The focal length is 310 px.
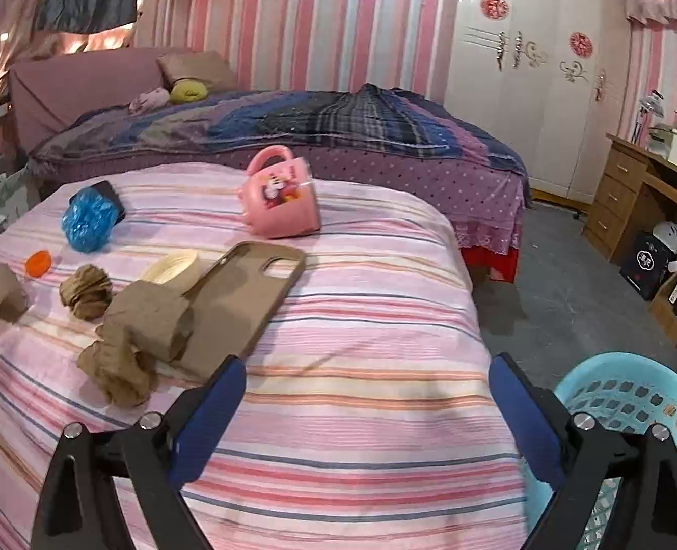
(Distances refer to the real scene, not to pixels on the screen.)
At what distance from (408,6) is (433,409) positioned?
293.9cm

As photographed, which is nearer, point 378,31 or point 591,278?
point 591,278

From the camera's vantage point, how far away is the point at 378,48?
2.146m

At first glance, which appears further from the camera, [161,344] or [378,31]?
[378,31]

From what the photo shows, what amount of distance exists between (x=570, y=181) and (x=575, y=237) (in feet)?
2.301

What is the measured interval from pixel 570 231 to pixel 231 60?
123.81 inches

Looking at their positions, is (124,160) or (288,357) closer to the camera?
(288,357)

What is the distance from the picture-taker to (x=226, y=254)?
278 millimetres

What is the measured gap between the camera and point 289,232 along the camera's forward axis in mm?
309

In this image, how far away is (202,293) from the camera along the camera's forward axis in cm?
24.0

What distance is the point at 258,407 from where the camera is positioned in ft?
0.547

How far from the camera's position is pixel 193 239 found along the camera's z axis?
310mm

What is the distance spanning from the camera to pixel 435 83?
2257 millimetres

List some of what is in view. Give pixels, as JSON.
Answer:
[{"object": "blue basket", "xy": [671, 416]}]

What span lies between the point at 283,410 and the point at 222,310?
9.5 cm

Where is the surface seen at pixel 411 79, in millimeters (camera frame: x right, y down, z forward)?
(595, -1681, 2271)

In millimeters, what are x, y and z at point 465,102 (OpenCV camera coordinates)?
(854, -1196, 1799)

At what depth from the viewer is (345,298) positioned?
23.8 cm
